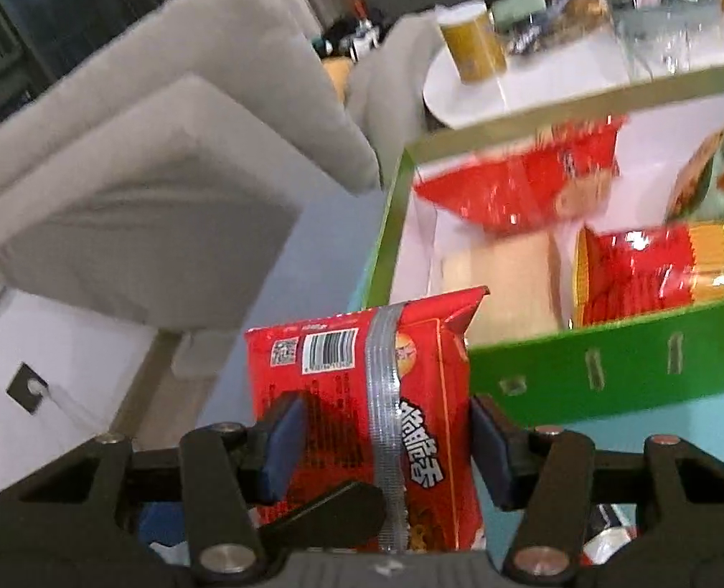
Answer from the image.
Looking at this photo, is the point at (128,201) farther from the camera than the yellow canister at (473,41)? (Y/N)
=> N.
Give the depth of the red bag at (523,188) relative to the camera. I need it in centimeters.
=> 28.8 cm.
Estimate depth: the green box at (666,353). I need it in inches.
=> 7.8 in.
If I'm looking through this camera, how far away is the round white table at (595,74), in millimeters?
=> 664 mm.
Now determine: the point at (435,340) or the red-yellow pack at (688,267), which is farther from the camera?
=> The red-yellow pack at (688,267).
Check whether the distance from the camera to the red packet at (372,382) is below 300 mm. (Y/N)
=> Y.
